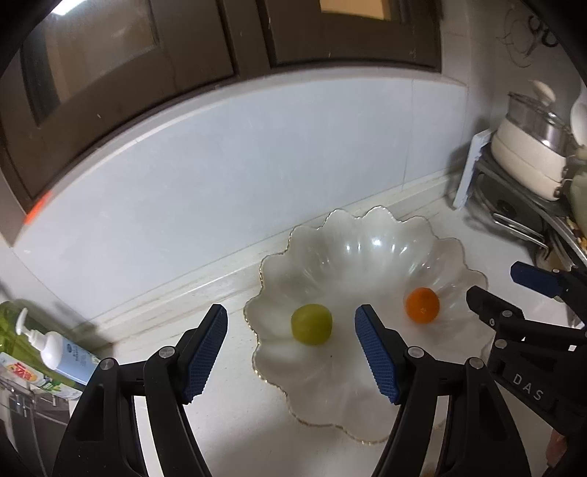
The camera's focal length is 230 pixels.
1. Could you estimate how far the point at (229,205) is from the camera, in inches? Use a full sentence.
The point at (229,205) lies at roughly 9.6 in from the camera.
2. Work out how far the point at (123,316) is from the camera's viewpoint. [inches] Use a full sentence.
The point at (123,316) has a depth from the camera of 10.7 in.
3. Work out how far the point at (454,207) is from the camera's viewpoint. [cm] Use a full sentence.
The point at (454,207) appears at a camera distance of 37.9 cm.
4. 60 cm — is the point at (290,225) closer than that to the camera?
yep
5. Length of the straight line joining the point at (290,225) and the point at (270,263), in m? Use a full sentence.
A straight line from the point at (290,225) to the point at (270,263) would be 0.066 m long.
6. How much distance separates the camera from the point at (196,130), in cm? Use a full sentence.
From the lens, the point at (196,130) is about 17.4 cm away.
